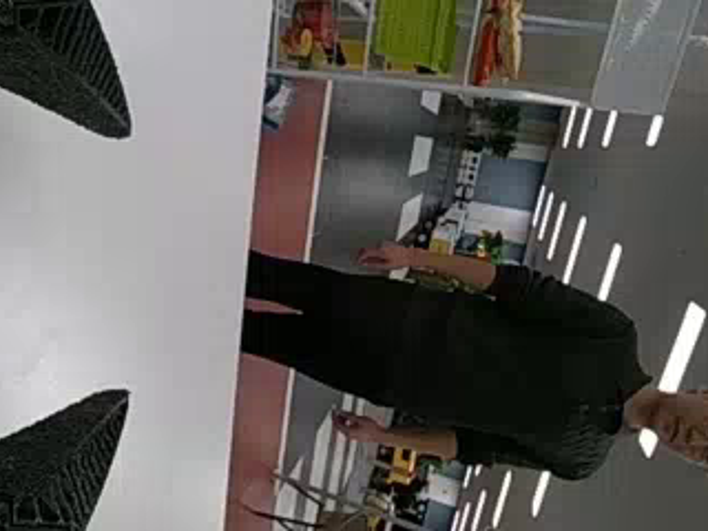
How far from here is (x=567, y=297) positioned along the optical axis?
118.7cm

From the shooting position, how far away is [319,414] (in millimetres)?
4352

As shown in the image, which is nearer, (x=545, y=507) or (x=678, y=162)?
(x=678, y=162)

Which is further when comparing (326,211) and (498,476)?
(498,476)

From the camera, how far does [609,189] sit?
617.8 cm

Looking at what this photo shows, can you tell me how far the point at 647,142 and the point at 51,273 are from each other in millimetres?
6157

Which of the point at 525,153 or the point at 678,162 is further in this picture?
the point at 525,153

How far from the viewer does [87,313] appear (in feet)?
0.977

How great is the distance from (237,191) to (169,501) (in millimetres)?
309

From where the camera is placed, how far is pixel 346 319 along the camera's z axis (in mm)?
1273

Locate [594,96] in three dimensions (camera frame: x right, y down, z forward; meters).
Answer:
(0.688, -0.488, 1.415)

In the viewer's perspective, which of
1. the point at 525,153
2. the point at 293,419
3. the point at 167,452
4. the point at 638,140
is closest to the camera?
the point at 167,452

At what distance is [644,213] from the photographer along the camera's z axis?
498.9cm

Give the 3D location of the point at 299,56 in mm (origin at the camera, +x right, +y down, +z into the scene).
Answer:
(-167, -639, 1448)

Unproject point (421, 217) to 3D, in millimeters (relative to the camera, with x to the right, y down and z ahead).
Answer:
(1001, -717, 7306)

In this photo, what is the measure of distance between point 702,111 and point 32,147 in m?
5.184

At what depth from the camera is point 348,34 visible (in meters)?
1.972

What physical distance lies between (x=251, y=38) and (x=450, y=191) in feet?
23.328

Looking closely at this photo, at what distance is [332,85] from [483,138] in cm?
467.8

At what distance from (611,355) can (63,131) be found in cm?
121.3

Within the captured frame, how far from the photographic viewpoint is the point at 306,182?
288.0 centimetres

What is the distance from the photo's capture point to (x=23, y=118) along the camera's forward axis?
0.228 metres

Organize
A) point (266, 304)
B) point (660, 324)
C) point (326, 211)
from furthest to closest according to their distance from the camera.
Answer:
point (660, 324), point (326, 211), point (266, 304)
